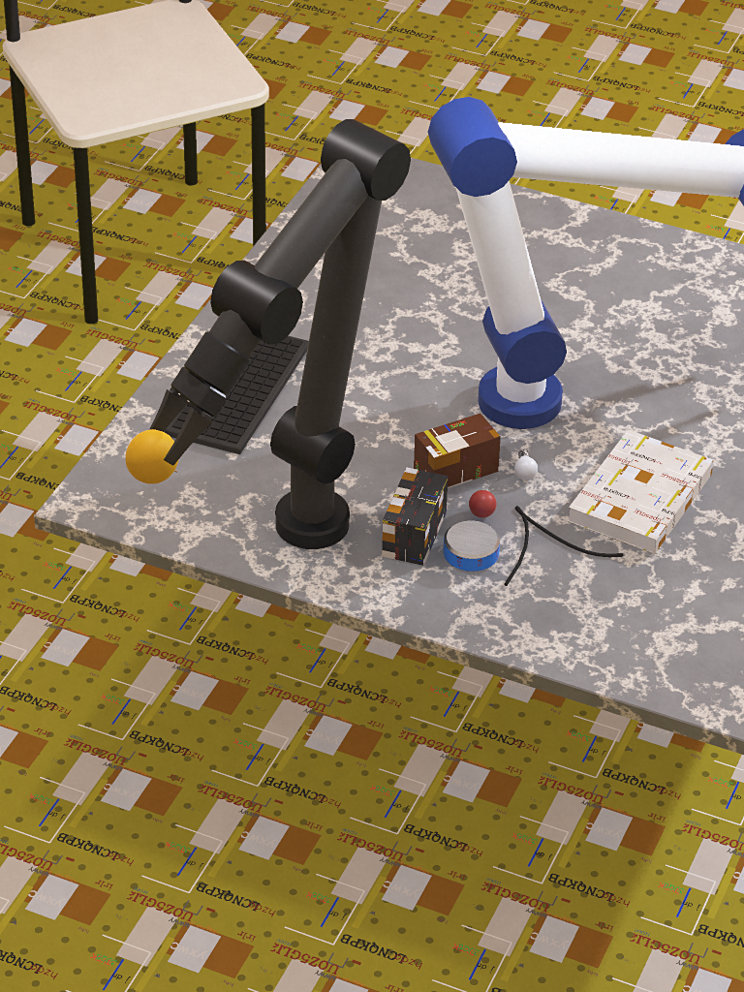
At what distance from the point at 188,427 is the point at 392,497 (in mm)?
502

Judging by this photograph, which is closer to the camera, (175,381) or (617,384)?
(175,381)

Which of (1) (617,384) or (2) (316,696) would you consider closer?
(1) (617,384)

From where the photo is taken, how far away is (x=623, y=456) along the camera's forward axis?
416.4 cm

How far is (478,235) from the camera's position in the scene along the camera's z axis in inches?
158.46

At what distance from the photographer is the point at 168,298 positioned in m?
5.535

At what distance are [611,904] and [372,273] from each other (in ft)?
3.761

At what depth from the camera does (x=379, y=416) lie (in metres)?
4.276

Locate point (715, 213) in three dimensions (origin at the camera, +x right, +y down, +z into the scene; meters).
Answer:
(0.753, -0.619, 5.803)

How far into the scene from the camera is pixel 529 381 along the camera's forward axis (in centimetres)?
420.3

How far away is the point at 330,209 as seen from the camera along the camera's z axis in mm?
3665

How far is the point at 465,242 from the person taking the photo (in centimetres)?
464.0

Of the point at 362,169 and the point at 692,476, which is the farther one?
the point at 692,476

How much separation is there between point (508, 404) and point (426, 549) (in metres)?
0.361

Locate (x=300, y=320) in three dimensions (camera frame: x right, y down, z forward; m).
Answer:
(-0.120, -0.296, 4.464)

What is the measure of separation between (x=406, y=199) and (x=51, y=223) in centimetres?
125.0

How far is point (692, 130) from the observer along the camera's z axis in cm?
605.0
